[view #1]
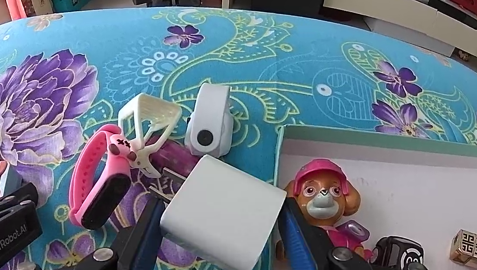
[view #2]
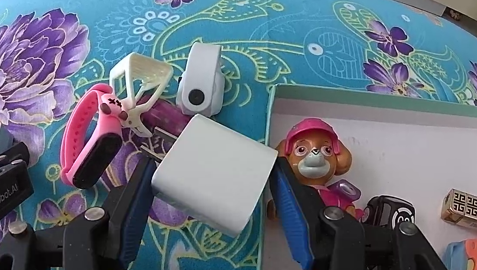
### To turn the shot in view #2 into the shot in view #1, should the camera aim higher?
yes

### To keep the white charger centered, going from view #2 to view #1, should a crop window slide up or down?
down

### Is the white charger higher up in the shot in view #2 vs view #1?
yes

